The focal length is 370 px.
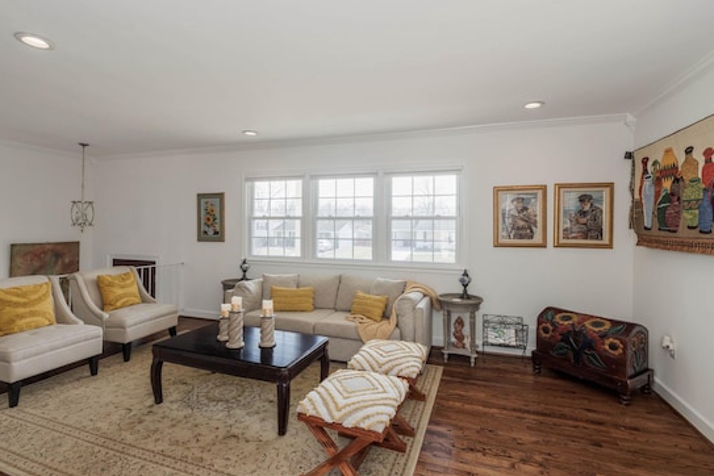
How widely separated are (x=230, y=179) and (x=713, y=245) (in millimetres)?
5102

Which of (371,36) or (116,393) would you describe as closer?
(371,36)

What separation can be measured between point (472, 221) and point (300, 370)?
2.63 m

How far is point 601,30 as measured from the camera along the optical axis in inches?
85.1

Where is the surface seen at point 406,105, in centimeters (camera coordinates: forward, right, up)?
(347, 46, 125)

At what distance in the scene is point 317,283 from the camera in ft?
15.0

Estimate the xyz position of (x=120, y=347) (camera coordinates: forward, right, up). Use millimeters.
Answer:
(3959, -2587, -1193)

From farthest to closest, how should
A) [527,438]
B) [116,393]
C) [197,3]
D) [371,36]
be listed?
[116,393] > [527,438] > [371,36] > [197,3]

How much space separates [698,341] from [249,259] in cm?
475

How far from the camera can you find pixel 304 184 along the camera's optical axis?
501 centimetres

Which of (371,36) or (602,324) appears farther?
(602,324)

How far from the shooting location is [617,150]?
3.86 metres

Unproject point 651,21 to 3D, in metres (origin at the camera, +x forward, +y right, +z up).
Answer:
(2.08, 1.62, 1.20)

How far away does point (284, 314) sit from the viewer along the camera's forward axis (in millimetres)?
4095

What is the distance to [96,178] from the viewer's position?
20.1 feet

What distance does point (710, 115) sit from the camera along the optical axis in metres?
2.58

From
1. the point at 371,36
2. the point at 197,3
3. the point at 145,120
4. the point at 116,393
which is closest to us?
the point at 197,3

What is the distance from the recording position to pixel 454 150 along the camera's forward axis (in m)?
4.35

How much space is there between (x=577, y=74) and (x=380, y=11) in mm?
1747

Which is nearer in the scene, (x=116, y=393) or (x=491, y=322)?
(x=116, y=393)

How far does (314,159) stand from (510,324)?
3.09 meters

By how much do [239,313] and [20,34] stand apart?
2277mm

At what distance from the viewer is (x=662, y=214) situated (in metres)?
3.10
